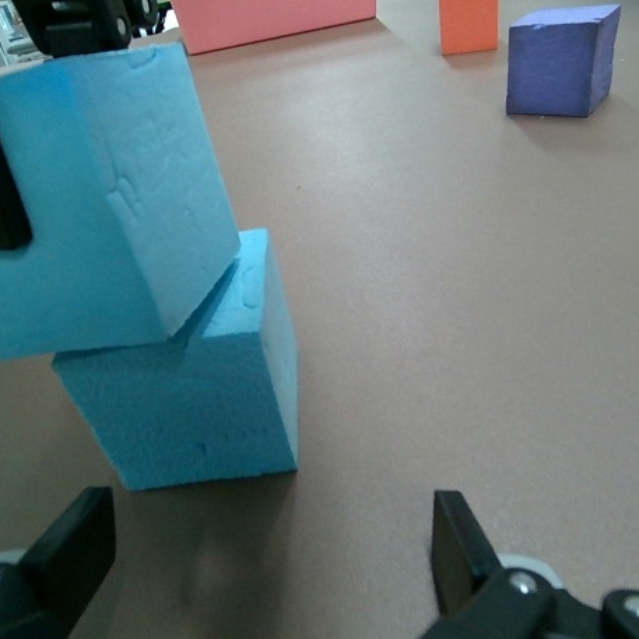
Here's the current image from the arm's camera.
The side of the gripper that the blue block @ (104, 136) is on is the left.
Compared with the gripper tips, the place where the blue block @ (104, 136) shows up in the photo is higher.
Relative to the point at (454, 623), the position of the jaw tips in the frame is higher.
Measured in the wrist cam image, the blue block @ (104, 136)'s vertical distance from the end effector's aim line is 10.1 cm up.
